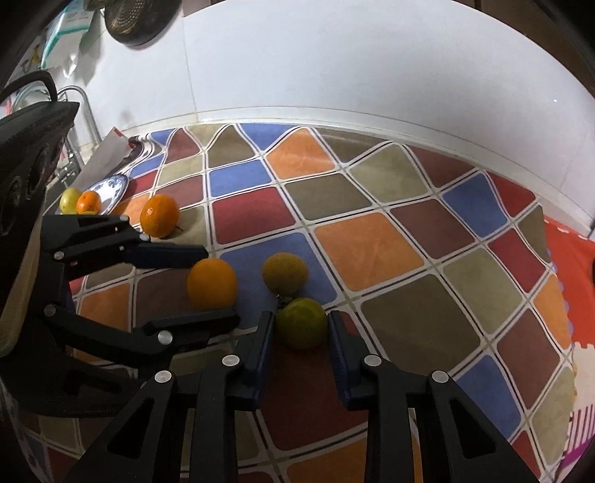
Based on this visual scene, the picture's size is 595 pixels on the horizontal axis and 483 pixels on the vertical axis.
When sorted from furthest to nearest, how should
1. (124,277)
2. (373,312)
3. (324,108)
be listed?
(324,108)
(124,277)
(373,312)

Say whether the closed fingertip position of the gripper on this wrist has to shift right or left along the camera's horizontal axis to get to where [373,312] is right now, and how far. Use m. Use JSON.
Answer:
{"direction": "right", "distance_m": 0.045}

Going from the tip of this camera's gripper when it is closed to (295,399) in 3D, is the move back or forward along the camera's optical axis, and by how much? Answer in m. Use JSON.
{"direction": "back", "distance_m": 0.025}

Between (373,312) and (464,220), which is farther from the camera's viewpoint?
(464,220)

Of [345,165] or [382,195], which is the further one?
[345,165]

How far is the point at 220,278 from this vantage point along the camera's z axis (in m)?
0.125

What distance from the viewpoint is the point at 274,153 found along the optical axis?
0.270m

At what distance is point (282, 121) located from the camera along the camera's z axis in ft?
0.844

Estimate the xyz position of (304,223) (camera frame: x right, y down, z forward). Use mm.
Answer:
(3, -27, 191)

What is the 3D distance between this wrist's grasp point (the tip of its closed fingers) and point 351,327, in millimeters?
30

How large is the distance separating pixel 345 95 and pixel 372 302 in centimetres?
23.8

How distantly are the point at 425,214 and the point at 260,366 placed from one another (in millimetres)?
198

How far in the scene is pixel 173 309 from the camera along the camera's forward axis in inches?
5.50

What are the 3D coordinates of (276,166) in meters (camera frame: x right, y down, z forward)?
(-0.030, -0.108, 0.260)

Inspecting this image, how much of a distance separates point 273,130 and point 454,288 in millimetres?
263

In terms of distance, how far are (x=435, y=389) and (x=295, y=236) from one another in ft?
0.479

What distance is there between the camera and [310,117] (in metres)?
0.256

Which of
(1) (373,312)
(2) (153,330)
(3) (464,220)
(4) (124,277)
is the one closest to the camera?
(2) (153,330)

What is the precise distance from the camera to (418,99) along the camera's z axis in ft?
0.629

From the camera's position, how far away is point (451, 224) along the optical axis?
18.7cm

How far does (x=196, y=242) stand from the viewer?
0.181m

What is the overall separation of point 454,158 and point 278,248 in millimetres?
223

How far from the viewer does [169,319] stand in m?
0.095

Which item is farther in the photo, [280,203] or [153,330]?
[280,203]

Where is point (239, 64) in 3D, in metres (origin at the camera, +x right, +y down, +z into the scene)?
(-0.084, -0.260, 0.221)

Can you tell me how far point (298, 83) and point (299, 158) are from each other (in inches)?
4.06

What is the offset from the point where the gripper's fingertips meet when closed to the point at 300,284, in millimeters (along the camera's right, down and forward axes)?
(-2, -19, 6)
